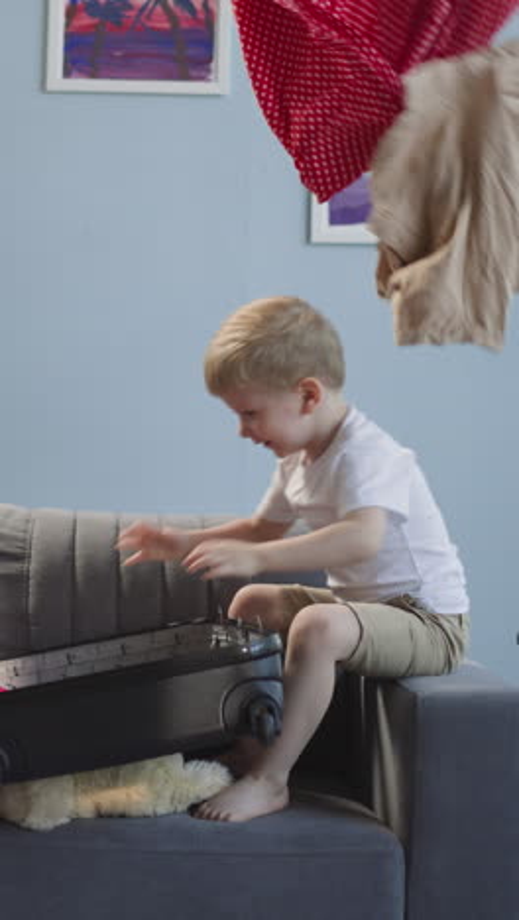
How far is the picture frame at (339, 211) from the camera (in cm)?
277.1
